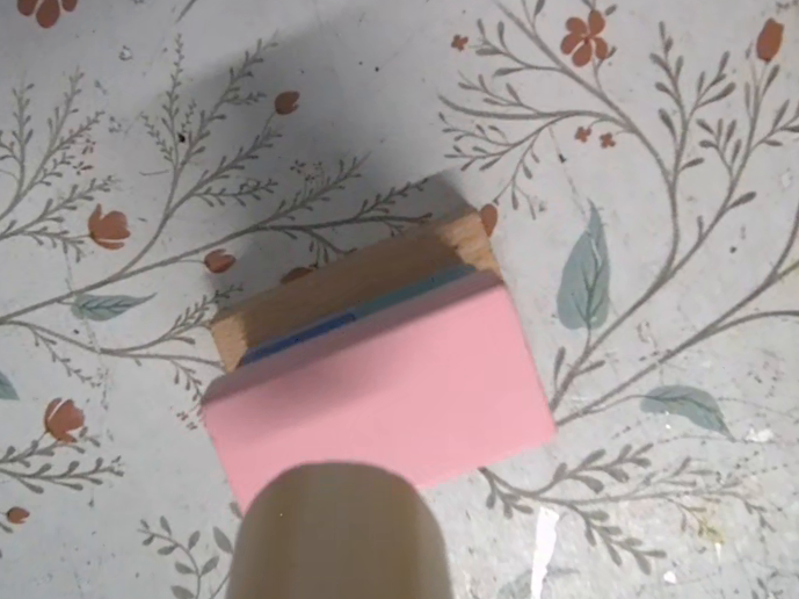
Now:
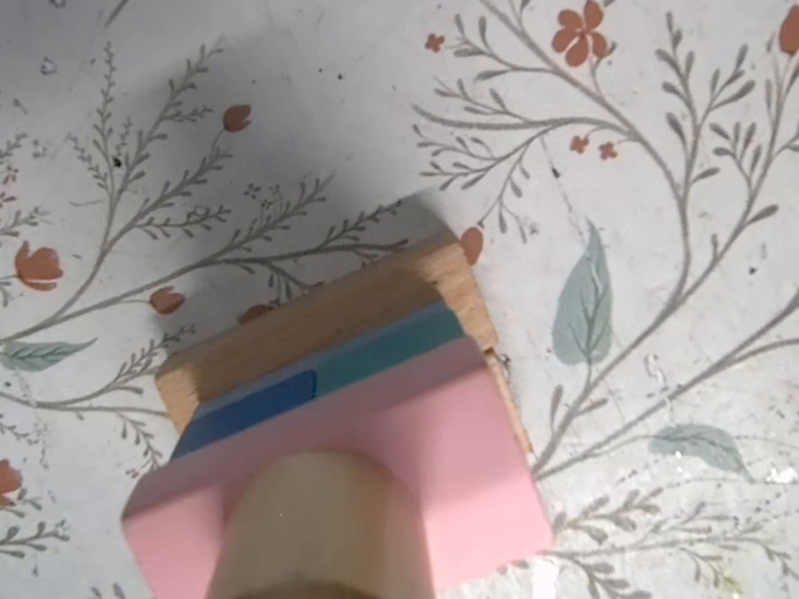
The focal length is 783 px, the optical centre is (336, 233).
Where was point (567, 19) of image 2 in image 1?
[574, 25]
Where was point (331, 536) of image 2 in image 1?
moved
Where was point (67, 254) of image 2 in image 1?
[134, 218]
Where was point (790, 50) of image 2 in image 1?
[766, 57]
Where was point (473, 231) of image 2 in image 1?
[489, 207]
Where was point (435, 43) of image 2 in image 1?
[460, 43]
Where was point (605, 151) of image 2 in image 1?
[605, 140]
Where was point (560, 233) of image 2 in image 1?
[565, 212]
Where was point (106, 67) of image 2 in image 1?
[175, 56]
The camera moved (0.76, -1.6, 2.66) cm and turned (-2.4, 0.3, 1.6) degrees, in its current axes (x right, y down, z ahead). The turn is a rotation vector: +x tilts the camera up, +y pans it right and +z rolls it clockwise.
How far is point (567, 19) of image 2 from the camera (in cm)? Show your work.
In image 1: (574, 25)
Lens distortion: small, but non-square pixels can throw off triangulation
Depth: about 17.6 cm
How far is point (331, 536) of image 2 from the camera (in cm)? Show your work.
In image 1: it moved, so can't triangulate
Depth: about 9.4 cm
